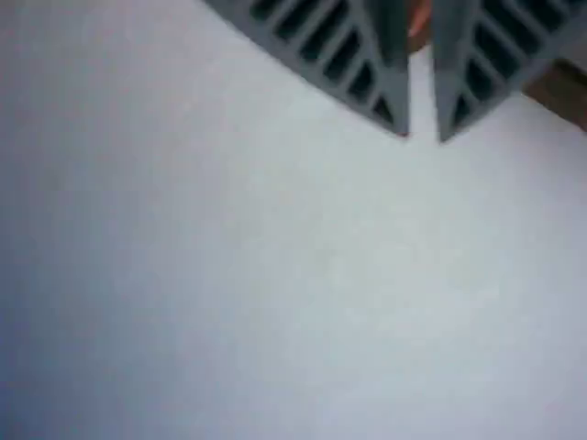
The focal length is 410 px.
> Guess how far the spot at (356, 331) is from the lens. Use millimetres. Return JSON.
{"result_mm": 186}
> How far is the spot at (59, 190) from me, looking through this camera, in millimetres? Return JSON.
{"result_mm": 263}
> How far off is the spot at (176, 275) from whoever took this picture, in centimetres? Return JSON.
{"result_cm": 22.0}
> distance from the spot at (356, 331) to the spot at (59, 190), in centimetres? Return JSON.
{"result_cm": 20.4}
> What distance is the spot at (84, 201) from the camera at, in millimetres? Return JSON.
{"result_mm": 258}
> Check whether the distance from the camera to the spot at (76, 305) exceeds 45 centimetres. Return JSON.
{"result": false}
